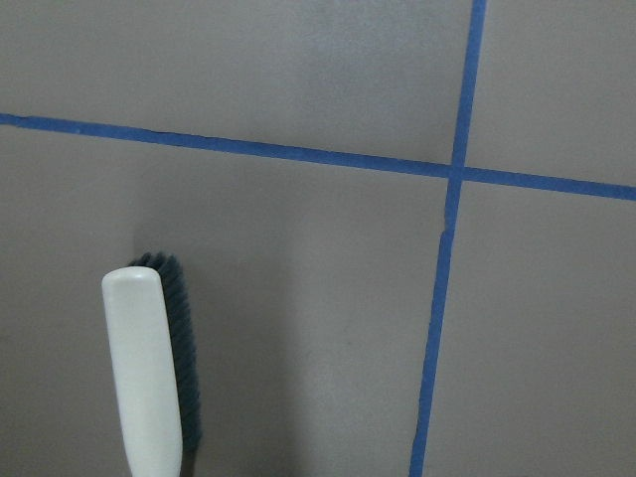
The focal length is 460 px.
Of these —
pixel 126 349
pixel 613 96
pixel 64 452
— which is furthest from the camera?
pixel 64 452

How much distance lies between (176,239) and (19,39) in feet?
0.646

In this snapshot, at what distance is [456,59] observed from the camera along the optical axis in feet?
1.115

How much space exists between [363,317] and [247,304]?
89 mm

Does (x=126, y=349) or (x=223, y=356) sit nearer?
(x=126, y=349)

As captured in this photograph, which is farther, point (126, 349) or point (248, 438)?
point (248, 438)

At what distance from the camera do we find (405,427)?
1.156ft

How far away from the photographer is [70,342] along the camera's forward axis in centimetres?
36.2

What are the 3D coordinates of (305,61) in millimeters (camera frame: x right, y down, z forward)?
(-10, -132, 344)

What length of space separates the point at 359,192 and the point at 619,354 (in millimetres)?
230

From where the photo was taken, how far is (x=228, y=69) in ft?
1.139

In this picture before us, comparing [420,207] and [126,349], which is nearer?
[126,349]

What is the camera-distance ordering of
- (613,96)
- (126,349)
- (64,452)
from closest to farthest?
(126,349), (613,96), (64,452)

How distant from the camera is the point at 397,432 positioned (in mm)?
353

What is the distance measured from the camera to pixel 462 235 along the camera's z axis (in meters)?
0.345

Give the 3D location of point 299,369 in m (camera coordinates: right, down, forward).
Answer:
(-0.015, 0.102, 0.355)

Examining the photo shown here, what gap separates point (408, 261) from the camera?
0.347 meters

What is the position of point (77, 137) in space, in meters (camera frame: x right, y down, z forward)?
(-0.187, -0.077, 0.354)

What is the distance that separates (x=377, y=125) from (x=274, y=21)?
11.0 cm

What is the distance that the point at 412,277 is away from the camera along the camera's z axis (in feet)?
1.141

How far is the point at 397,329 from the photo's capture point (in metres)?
0.350

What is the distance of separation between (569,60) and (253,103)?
0.773 feet

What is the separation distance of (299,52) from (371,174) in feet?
0.348
